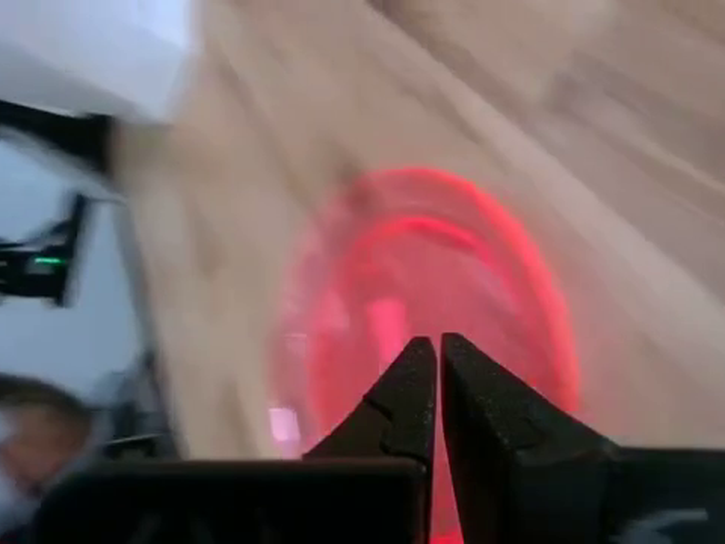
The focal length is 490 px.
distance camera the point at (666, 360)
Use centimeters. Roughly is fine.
I'd estimate 12 cm.
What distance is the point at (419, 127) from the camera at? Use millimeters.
Close to 200 mm.
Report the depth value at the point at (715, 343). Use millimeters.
It's about 113 mm away.
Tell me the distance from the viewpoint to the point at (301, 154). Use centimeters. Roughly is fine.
I'd say 27 cm.
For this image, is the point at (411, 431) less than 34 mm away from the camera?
No
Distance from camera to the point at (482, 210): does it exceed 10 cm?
Yes
